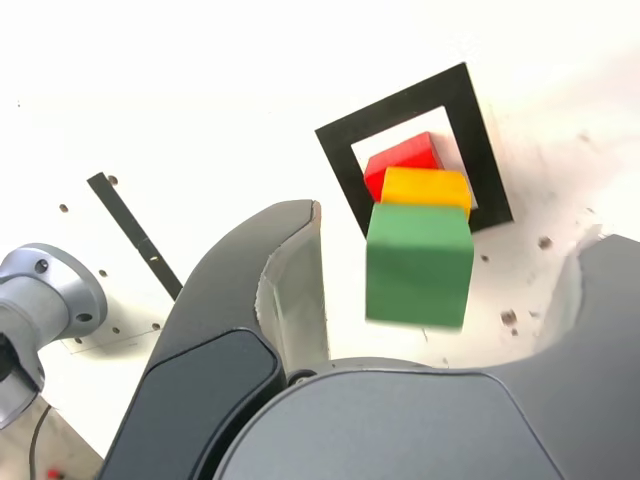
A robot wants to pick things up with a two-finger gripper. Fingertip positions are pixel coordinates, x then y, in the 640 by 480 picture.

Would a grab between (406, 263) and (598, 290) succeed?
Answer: No

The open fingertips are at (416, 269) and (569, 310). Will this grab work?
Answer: No

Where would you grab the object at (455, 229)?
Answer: [[349, 233], [491, 236]]

